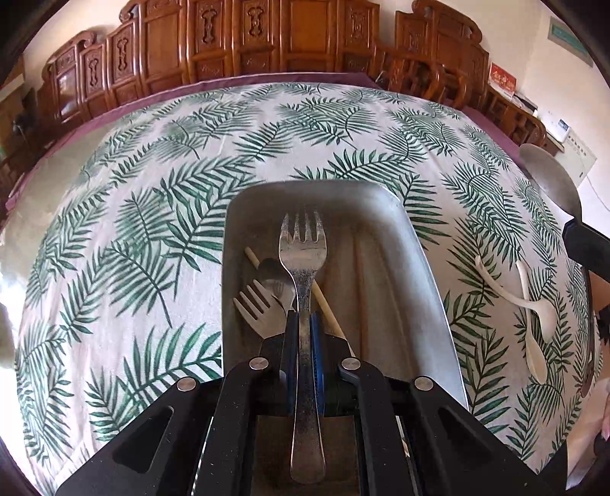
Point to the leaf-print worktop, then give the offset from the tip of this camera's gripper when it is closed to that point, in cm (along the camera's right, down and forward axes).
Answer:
(151, 213), offset (-16.1, -8.4, 7.6)

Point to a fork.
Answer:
(303, 260)

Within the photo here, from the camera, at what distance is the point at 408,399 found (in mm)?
64

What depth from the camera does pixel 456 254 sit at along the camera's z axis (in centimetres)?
20.4

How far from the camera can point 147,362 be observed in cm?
13.6

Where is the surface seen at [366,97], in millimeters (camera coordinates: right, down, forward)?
(137, -357, 413)

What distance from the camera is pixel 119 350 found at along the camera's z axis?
0.444 ft

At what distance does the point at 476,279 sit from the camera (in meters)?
0.191

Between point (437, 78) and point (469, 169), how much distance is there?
46.7 centimetres

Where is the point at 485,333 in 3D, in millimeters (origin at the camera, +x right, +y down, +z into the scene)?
(168, 68, 162)

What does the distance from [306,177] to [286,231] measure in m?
0.124

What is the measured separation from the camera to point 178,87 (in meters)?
0.761

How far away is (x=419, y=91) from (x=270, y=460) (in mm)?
965

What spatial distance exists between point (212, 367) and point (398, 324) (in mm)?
140

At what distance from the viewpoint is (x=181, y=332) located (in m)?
0.152

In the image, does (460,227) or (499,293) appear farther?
(460,227)

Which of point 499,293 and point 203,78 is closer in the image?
point 499,293

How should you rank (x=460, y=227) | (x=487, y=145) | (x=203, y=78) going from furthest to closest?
(x=203, y=78), (x=487, y=145), (x=460, y=227)

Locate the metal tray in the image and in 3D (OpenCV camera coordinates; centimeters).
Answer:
[411,267], at (7.3, 0.5, 14.8)

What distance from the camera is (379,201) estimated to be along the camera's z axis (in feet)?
0.561

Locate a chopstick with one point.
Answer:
(324, 300)

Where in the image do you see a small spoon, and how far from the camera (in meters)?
(273, 272), 0.177 meters
